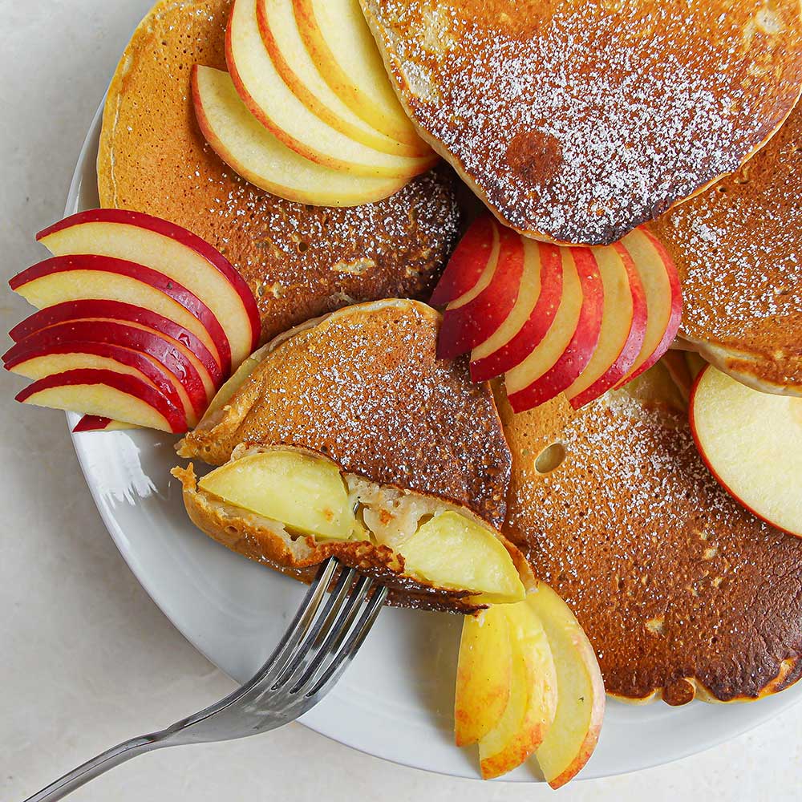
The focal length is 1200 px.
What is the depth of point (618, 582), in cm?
34.8
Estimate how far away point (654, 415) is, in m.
0.351
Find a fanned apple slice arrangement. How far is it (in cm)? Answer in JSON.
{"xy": [556, 312], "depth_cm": 33.0}
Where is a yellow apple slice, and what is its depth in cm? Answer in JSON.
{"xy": [271, 151], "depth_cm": 32.5}
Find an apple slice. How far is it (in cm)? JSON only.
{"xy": [168, 261], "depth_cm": 32.0}
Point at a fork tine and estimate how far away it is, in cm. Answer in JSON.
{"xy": [317, 627], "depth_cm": 32.7}
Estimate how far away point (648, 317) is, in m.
0.332
